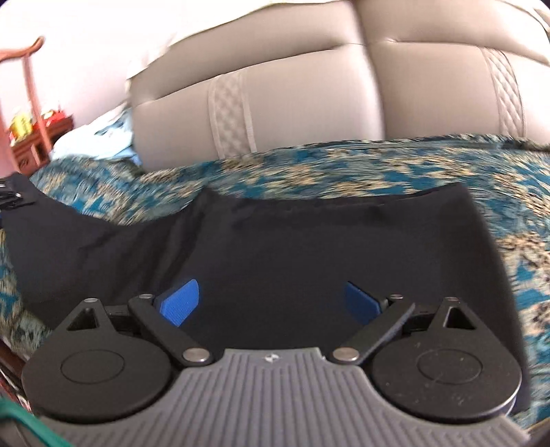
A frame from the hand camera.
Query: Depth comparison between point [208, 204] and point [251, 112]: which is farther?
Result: Point [251, 112].
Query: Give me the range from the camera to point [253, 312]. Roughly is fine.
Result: Roughly 20 cm.
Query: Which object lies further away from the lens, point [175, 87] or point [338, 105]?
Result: Probably point [175, 87].
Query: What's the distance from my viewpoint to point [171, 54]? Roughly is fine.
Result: That's 57 cm.
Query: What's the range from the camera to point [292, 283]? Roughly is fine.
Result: About 21 cm.
